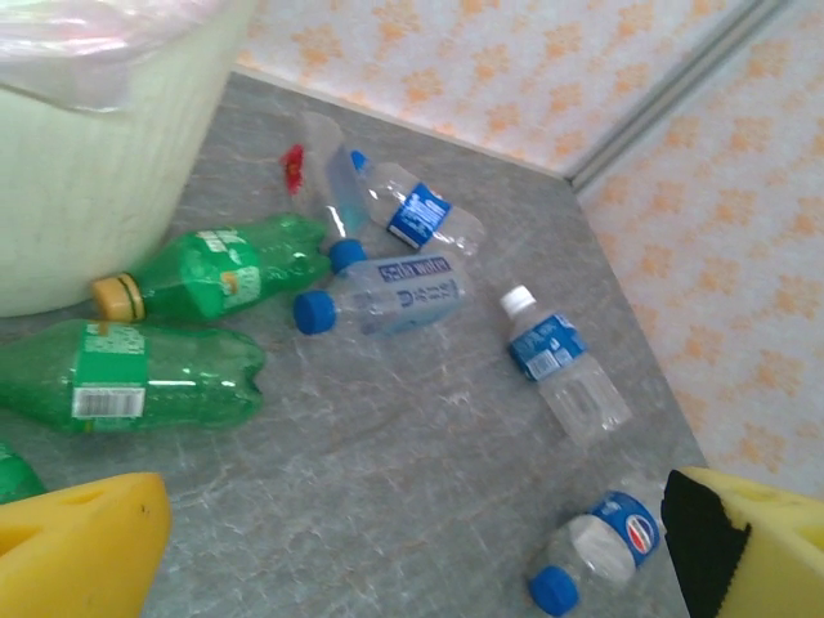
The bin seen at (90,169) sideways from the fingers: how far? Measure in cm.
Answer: left by 14.5 centimeters
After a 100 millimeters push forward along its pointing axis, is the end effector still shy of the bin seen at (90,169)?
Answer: yep
